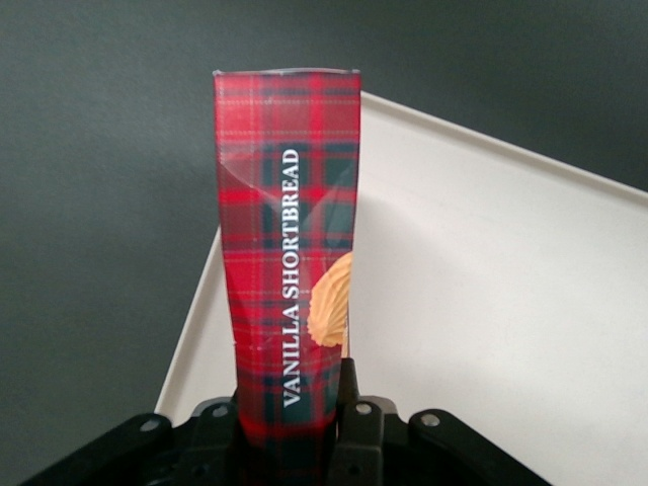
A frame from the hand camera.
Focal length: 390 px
Give me the depth of the box at pixel [289, 263].
1. 5.9 cm
2. 11.2 cm
2
Give me the depth of the point at [464, 366].
1. 67.0 cm
2. 107.1 cm
3. 26.2 cm
4. 41.9 cm
3
Give me the depth of the point at [328, 153].
1. 10.7 cm
2. 5.7 cm
3. 19.9 cm
1
Give me the depth of the point at [423, 17].
1. 26.5 cm
2. 41.1 cm
1
Give me the depth of the point at [36, 242].
1. 11.7 cm
2. 55.6 cm
3. 121.1 cm
4. 25.5 cm
4
Give me the depth of the point at [247, 101].
1. 21.4 cm
2. 10.5 cm
3. 5.1 cm
2
